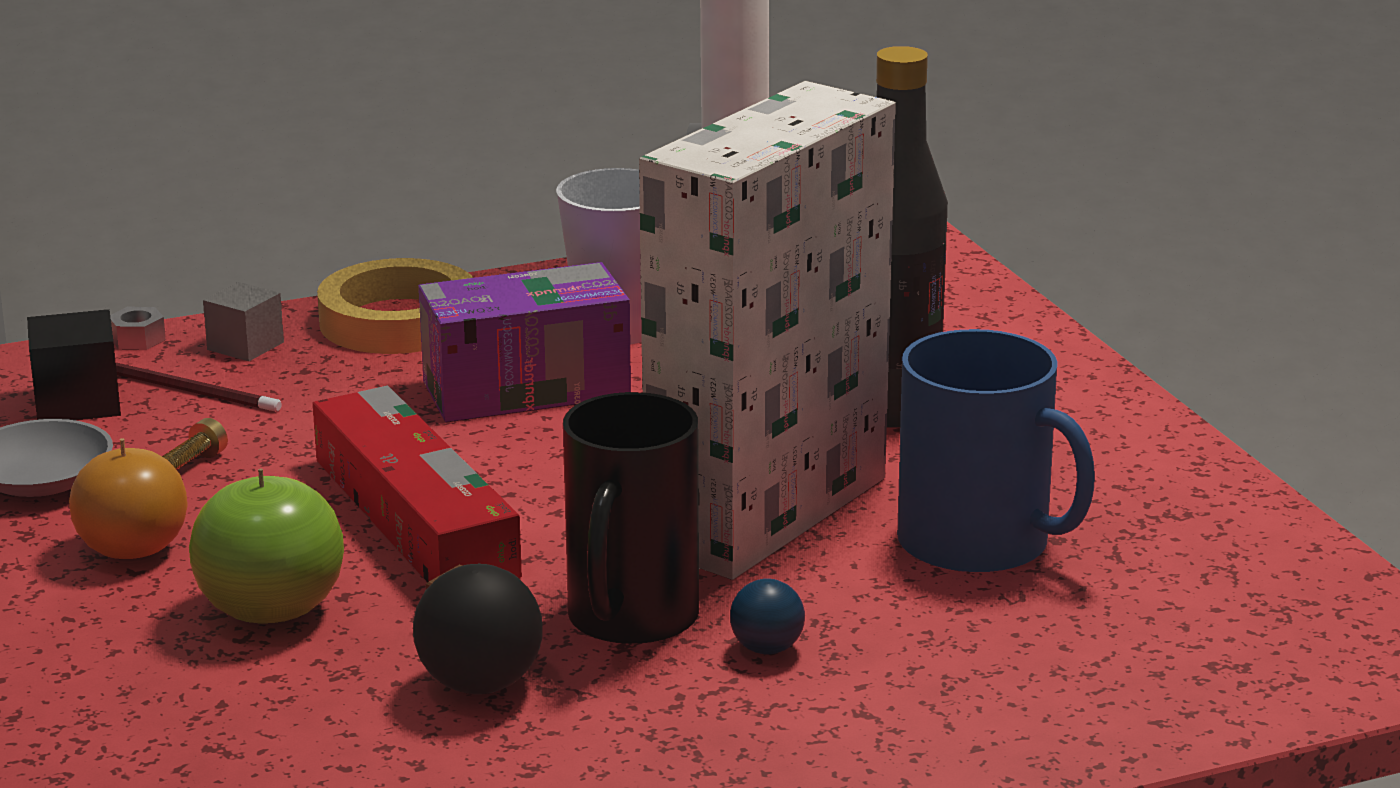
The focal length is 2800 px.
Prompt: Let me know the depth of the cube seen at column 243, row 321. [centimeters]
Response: 181

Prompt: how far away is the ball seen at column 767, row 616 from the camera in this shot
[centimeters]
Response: 146

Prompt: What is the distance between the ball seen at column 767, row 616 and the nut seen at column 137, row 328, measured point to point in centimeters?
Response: 57

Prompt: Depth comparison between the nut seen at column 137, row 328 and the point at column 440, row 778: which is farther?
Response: nut seen at column 137, row 328

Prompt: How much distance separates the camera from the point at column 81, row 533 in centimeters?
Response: 156

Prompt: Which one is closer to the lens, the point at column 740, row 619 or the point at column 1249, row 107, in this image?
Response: point at column 740, row 619

